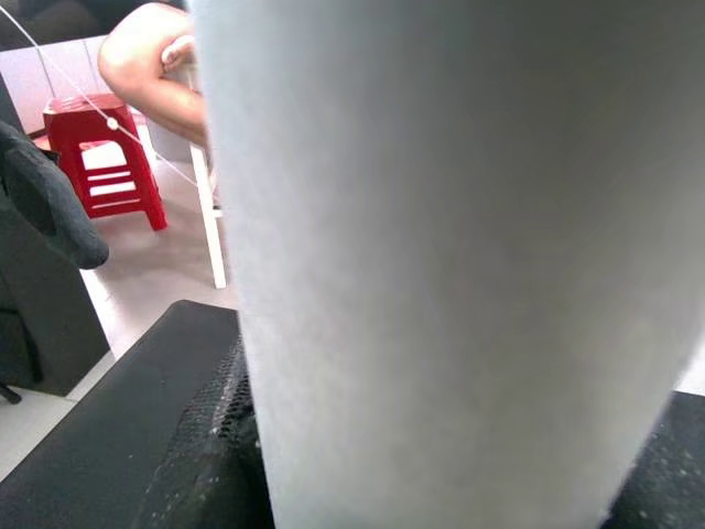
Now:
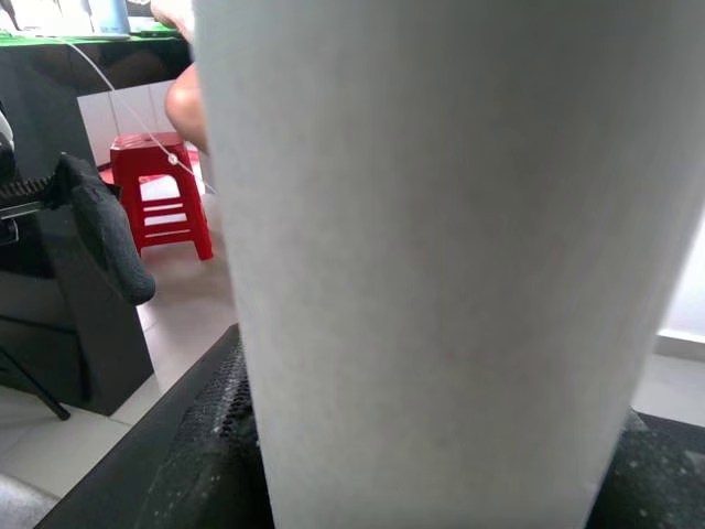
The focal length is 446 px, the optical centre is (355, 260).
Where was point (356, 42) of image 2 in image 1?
out of view
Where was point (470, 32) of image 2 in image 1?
out of view
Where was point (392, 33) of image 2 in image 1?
out of view
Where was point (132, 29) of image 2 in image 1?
out of view
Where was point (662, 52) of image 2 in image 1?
out of view
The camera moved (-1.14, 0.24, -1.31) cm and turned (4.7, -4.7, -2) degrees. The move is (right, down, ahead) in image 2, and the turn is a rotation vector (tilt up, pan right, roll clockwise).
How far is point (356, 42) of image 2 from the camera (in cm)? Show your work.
Same point in image 1: out of view, so can't triangulate
Depth by eye ≈ 4.1 cm
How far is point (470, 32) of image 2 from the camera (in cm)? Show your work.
Same point in image 1: out of view, so can't triangulate
Depth by eye ≈ 3.9 cm
